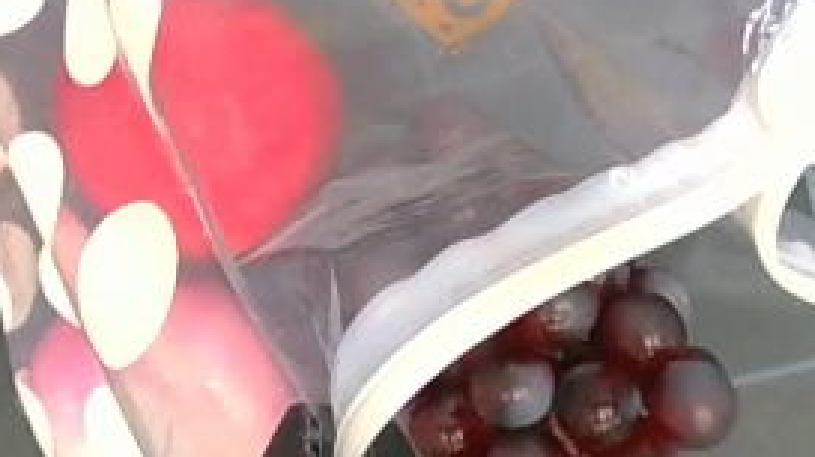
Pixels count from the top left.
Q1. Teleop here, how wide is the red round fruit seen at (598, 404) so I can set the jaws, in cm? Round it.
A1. 2 cm

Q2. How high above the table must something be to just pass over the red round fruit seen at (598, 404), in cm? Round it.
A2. 9 cm

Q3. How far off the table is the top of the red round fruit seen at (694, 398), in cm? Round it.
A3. 9 cm

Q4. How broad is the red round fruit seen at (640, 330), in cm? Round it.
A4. 2 cm

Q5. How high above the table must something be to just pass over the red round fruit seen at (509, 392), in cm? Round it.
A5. 9 cm

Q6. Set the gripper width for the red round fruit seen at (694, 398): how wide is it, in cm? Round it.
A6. 2 cm

